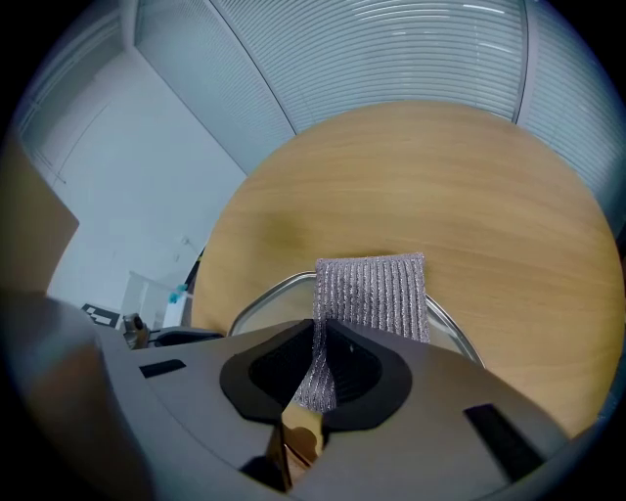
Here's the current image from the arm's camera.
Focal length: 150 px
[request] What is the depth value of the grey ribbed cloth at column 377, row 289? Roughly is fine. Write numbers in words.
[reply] Eleven centimetres
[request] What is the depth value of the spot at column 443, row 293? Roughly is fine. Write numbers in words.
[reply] Eleven centimetres
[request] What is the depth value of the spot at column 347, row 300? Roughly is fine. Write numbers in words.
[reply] Eleven centimetres
